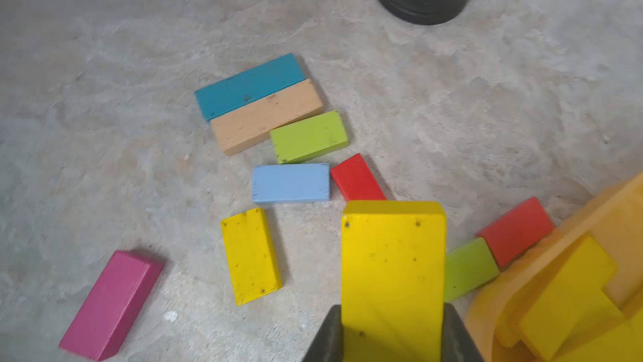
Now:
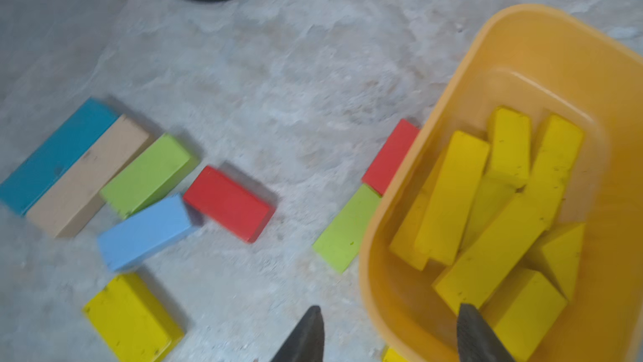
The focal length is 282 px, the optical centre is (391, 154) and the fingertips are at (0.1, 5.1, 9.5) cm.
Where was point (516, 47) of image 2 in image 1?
out of view
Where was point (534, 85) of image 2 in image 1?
out of view
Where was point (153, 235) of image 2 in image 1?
[295, 190]
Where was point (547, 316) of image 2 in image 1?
out of view
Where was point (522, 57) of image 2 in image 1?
out of view
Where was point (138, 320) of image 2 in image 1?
[259, 254]
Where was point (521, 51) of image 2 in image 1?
out of view
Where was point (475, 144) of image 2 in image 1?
[604, 260]
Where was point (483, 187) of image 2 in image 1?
[597, 301]
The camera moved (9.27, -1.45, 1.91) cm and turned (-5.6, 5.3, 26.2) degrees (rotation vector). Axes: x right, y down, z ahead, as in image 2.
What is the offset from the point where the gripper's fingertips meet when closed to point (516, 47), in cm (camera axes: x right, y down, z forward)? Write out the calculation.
Match in image 1: out of view, so can't triangulate
Estimated depth ~ 24.5 cm
Right of the camera ~ 10.9 cm
Down from the camera ~ -8.7 cm
Offset = (right, down, depth) - fingertips = (10.9, -8.7, 24.5) - (0.1, 5.1, 9.5) = (10.8, -13.8, 15.0) cm
Between the fingers? no
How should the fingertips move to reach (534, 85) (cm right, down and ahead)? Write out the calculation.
Match in image 1: out of view, so can't triangulate
Estimated depth ~ 26.7 cm
Right of the camera ~ 13.6 cm
Down from the camera ~ -6.1 cm
Offset = (right, down, depth) - fingertips = (13.6, -6.1, 26.7) - (0.1, 5.1, 9.5) = (13.5, -11.2, 17.2) cm
Between the fingers? no
